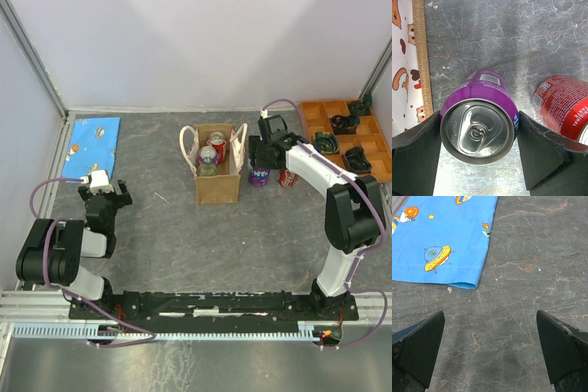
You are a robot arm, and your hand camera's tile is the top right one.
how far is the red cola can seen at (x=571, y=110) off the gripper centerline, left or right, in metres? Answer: Right 0.071 m
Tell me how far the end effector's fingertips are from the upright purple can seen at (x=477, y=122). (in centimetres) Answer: Around 3.7 cm
